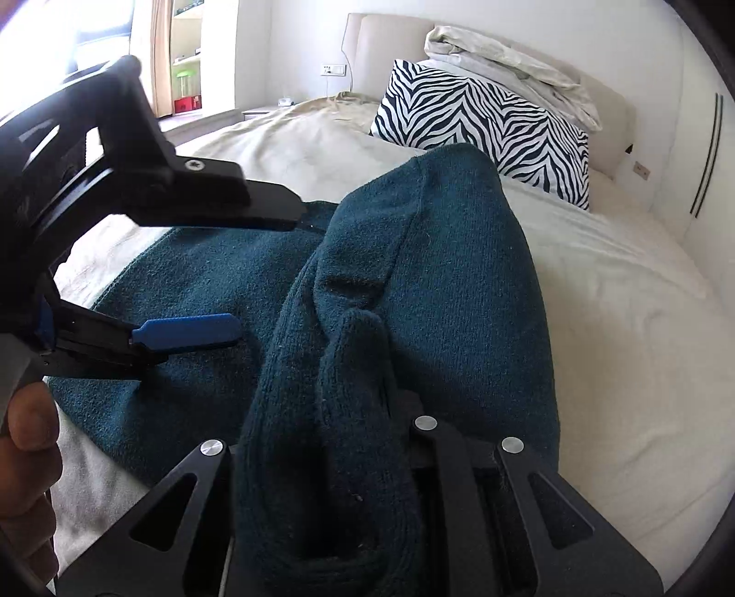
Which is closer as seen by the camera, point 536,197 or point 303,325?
point 303,325

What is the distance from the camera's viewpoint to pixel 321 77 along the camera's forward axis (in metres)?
1.49

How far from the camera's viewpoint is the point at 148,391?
11.3cm

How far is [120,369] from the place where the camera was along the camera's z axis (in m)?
0.10

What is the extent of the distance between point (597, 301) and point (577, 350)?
10.6 centimetres

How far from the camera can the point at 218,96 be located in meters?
1.39

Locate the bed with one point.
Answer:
[620,294]

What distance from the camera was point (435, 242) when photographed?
6.20 inches

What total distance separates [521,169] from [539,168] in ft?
0.16

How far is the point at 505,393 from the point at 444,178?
14.5 cm

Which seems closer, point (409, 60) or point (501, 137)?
point (501, 137)

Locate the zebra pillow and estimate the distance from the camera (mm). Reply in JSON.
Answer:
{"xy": [487, 138], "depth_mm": 544}

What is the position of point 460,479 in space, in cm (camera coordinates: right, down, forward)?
(2.4, 4.5, 5.5)

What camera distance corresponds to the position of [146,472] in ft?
0.27

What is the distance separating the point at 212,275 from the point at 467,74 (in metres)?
0.84

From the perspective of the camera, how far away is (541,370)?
0.382ft

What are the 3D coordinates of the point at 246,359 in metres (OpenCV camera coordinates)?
(-0.058, 0.033, 0.136)

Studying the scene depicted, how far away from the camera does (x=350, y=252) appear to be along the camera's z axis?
0.16 metres

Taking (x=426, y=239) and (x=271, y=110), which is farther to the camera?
(x=271, y=110)
